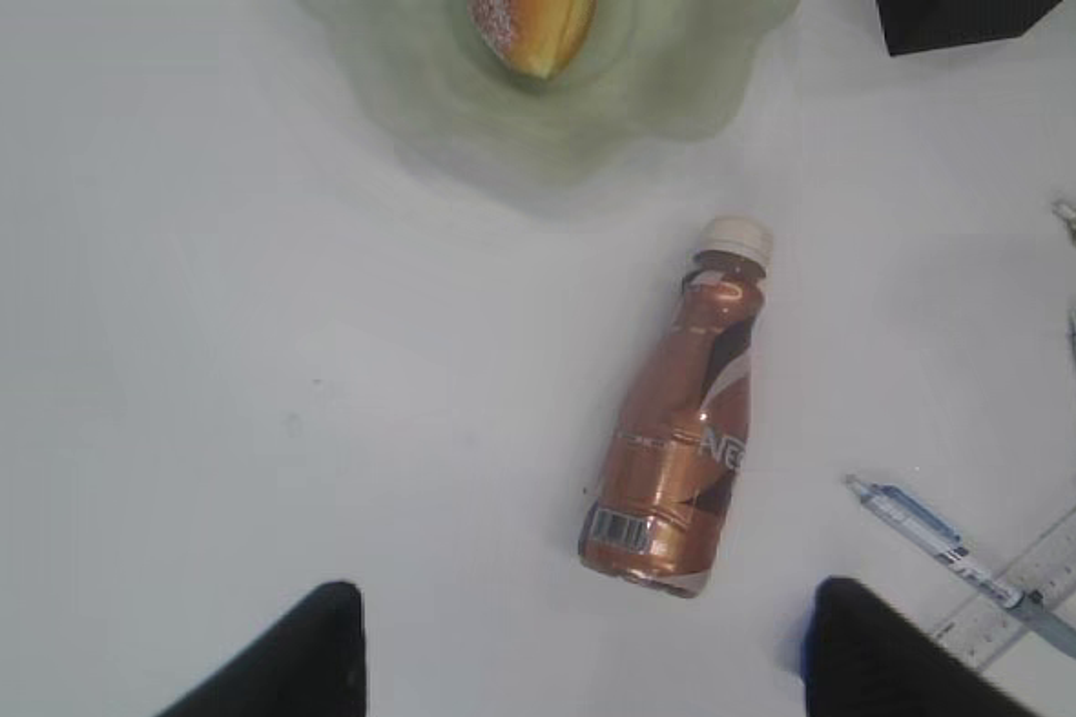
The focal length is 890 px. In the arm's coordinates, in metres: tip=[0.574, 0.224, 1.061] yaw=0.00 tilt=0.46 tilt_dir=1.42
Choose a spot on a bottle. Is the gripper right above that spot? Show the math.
Bottle: at (655, 519)
Where the gripper would land: (530, 534)
Gap right in the image ~ 0.049 m
Gap up in the image ~ 0.009 m
Image right, in the arm's axes = (cos(yaw), sin(yaw)) = (cos(0.00), sin(0.00)) = (1.000, 0.000)
Image up, in the arm's axes = (-sin(yaw), cos(yaw)) = (0.000, 1.000)
Move = gap right * image right + gap up * image up = 0.049 * (1.000, 0.000) + 0.009 * (0.000, 1.000) = (0.049, 0.009) m
New position = tip + move = (0.574, 0.224) + (0.049, 0.009) = (0.623, 0.233) m
Distance to move = sqrt(0.049**2 + 0.009**2) = 0.050 m
Lined up (within 0.02 m)? 0.050 >= 0.02, so no
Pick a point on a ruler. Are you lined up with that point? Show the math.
Ruler: at (1065, 557)
Where the gripper would land: (530, 534)
Gap right in the image ~ 0.250 m
Gap up in the image ~ -0.009 m
Image right, in the arm's axes = (cos(yaw), sin(yaw)) = (cos(0.00), sin(0.00)) = (1.000, 0.000)
Image up, in the arm's axes = (-sin(yaw), cos(yaw)) = (0.000, 1.000)
Move = gap right * image right + gap up * image up = 0.250 * (1.000, 0.000) + (-0.009) * (0.000, 1.000) = (0.250, -0.009) m
New position = tip + move = (0.574, 0.224) + (0.250, -0.009) = (0.824, 0.215) m
Distance to move = sqrt(0.250**2 + (-0.009)**2) = 0.250 m
Lined up (within 0.02 m)? 0.250 >= 0.02, so no
